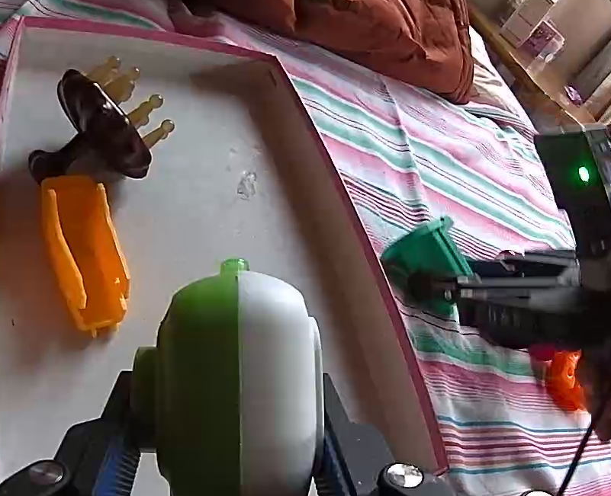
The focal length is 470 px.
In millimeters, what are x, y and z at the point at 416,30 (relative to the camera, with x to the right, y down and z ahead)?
(145, -264, 522)

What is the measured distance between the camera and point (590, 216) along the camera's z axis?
0.635 ft

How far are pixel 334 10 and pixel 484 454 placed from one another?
16.19 inches

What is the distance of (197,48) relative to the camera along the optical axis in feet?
0.990

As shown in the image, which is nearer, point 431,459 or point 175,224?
point 431,459

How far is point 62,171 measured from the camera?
196mm

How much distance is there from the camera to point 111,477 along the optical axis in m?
0.073

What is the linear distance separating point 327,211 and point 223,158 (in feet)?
0.232

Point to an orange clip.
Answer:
(83, 259)

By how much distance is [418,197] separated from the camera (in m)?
0.382

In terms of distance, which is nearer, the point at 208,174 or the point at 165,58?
the point at 208,174

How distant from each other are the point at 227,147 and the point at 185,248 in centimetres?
8.8

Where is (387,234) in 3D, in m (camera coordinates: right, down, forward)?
(0.059, -0.010, 0.332)

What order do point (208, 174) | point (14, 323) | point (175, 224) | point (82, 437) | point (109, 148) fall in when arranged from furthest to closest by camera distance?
point (208, 174), point (175, 224), point (109, 148), point (14, 323), point (82, 437)

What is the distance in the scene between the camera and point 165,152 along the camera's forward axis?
258mm

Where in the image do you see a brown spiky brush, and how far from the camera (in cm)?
[97, 122], 18.2 cm

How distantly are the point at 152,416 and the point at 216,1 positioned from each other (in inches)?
15.75

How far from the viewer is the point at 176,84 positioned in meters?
0.301

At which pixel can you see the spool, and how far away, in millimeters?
(421, 255), 306 millimeters

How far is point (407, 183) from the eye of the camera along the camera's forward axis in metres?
0.392

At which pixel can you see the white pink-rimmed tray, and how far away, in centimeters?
(303,126), 30.1 centimeters
